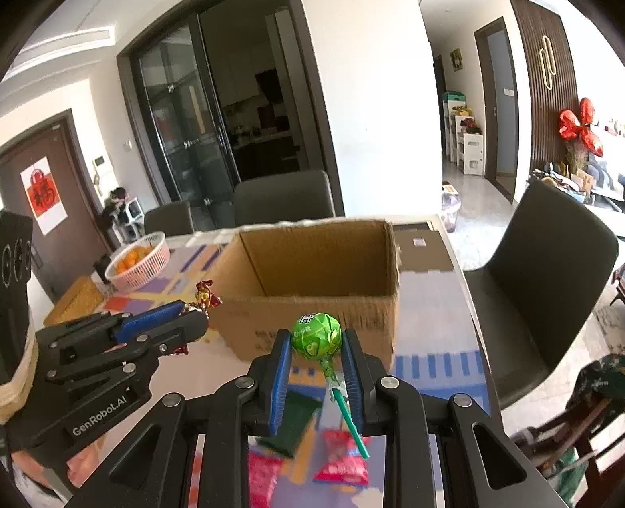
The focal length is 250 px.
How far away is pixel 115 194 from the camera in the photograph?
1724mm

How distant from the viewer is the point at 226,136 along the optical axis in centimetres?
149.4

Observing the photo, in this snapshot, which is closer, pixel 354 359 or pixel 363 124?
pixel 354 359

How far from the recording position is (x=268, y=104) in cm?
316.3

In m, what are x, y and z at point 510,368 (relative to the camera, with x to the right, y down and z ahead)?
(0.493, 0.275, 0.413)

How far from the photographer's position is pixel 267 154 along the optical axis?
11.026 feet

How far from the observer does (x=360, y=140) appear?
123.1 cm

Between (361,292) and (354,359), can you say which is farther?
(361,292)

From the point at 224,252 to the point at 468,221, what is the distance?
219.4 centimetres

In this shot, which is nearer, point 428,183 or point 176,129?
point 428,183

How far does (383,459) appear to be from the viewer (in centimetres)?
19.6

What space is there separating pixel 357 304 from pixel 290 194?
666mm

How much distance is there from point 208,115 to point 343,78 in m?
0.970

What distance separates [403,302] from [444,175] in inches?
128.05

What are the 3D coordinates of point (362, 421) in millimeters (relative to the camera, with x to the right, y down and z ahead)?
(15, 51, 61)

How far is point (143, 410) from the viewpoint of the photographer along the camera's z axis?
281mm

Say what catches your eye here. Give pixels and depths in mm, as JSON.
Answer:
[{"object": "green lollipop", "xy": [316, 331], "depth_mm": 107}]

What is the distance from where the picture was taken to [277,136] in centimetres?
319.0
